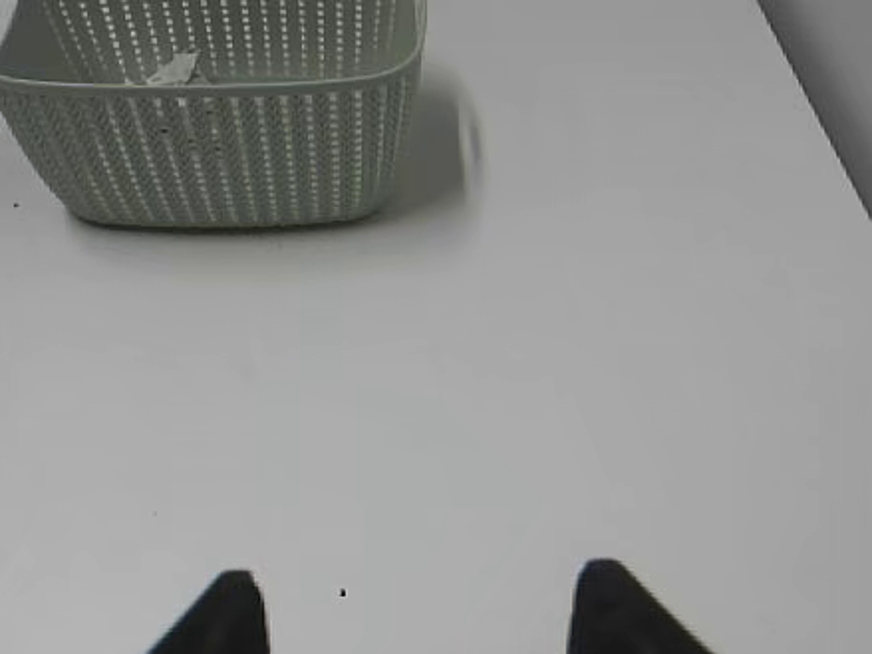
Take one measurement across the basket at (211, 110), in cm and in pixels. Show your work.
Real span ≈ 18.4 cm
Edge pixels: (2, 115), (412, 115)
Span in pixels = 412 - 2 = 410 px
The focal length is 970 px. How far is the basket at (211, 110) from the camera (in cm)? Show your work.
Distance from the camera = focal length * real span / span in pixels = 970 * 18.4 / 410 = 43.5 cm
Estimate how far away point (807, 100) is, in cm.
56.7
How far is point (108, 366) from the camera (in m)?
0.44
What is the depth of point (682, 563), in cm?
37.7
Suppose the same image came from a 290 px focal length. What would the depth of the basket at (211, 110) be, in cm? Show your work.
Distance from the camera = focal length * real span / span in pixels = 290 * 18.4 / 410 = 13.0 cm
